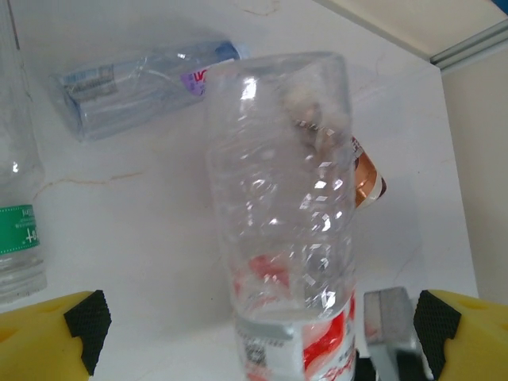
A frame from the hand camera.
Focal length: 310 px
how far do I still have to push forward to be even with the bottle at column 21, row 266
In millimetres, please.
The forward offset of the bottle at column 21, row 266 from the gripper's fingertips along the tool axis is 76 millimetres.
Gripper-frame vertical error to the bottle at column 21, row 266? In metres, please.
In the gripper's own frame, the vertical correction needed to align with the bottle at column 21, row 266 is 0.049 metres down.
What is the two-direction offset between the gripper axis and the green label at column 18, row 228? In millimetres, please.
In the end effector's frame, pointing the fingers straight at the green label at column 18, row 228 calls for a shift of 143 millimetres to the left and 28 millimetres down.
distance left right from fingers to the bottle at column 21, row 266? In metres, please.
The lateral shift required before the jaws line up with the bottle at column 21, row 266 is 0.141 metres to the left.
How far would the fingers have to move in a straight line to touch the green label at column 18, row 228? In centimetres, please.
Straight-line range from the fingertips to the green label at column 18, row 228: 16.9 centimetres.
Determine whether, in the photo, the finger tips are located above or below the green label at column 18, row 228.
In the photo, the finger tips are below the green label at column 18, row 228.
